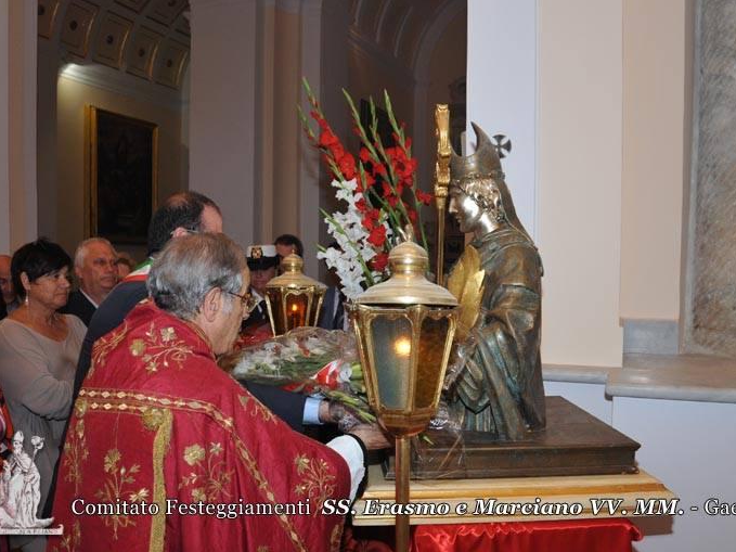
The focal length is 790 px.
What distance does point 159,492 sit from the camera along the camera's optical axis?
6.31 feet

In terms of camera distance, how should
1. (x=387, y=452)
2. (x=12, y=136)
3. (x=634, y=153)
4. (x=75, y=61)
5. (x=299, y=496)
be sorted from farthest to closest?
(x=75, y=61)
(x=12, y=136)
(x=634, y=153)
(x=387, y=452)
(x=299, y=496)

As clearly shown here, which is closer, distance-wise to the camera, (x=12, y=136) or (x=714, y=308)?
(x=714, y=308)

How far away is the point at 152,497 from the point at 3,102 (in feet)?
17.8

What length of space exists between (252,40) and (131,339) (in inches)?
285

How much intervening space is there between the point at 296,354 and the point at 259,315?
7.17ft

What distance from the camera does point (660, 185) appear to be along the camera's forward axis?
15.4 ft

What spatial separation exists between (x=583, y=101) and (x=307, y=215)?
6.00 m

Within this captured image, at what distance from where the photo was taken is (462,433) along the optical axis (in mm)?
2538

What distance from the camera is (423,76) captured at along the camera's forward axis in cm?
1458

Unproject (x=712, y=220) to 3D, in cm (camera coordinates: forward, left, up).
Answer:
(480, -206, 33)

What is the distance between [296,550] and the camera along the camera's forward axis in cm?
206

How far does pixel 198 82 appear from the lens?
8.80 metres

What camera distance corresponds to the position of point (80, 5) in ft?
37.1

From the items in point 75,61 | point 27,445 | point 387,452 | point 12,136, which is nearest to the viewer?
point 387,452

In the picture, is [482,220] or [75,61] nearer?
[482,220]

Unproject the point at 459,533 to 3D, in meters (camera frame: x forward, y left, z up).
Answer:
(2.34, -0.27, -0.76)

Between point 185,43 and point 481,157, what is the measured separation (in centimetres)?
1219

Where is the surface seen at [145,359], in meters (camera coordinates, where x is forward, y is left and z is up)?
(2.01, 0.57, -0.21)

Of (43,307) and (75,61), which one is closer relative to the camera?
(43,307)

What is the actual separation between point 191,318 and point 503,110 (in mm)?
2307

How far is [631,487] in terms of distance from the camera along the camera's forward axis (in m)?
2.36

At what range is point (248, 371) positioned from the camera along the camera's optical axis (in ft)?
8.32
